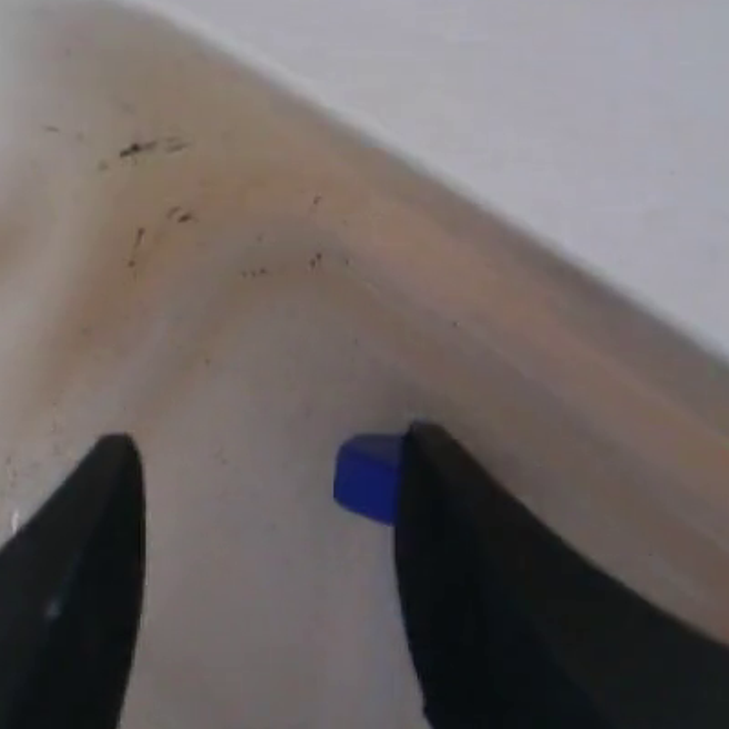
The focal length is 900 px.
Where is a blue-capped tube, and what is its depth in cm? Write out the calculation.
Position in the image: (367, 480)
Edges: (364, 516), (370, 435)
Span in the image = sqrt((370 - 364)**2 + (516 - 435)**2) = 81 px
True span ~ 2.1 cm
Depth = focal length * true span / span in the image = 900 * 2.1 / 81 = 23.3 cm
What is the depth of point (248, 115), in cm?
25.0
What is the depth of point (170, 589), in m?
0.24
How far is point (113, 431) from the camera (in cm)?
25.3
